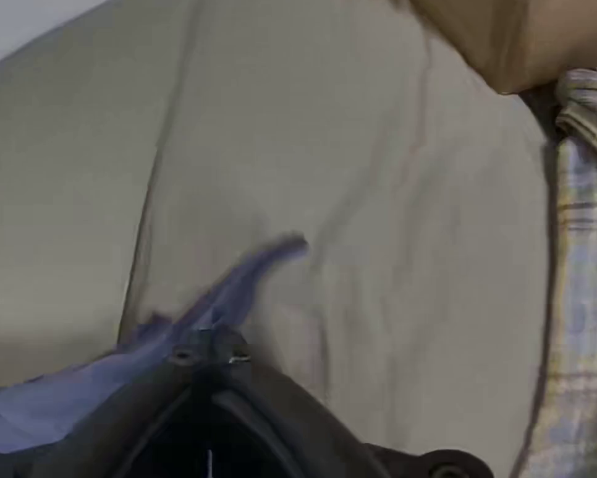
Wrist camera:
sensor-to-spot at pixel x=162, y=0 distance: 50.1 cm
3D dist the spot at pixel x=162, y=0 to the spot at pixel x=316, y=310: 59.4 cm
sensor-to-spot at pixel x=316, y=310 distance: 26.2 cm
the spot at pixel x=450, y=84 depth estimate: 33.1 cm
